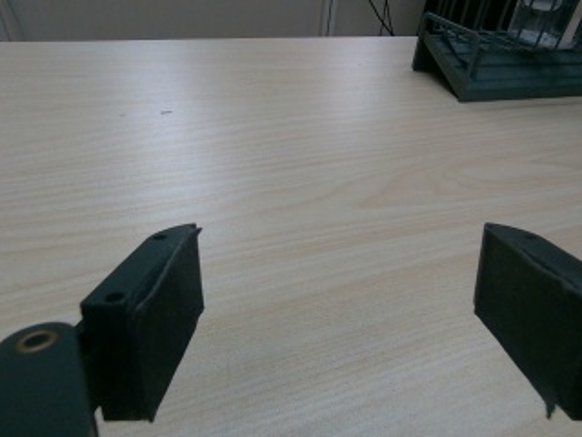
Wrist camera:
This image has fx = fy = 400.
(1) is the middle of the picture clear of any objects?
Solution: yes, there's nothing sitting in the middle.
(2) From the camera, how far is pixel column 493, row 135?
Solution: It's roughly 0.326 m from the lens.
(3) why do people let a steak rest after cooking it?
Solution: resting lets the juices settle so less of them run out when you cut it.
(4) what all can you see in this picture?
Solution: there's a pale wood-look tabletop, a dark wire rack with something in it, a couple of thin black cables at the back, and the dark gripper jaws.
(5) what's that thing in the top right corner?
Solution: it's a dark wire rack, kind of like a dish rack or basket.
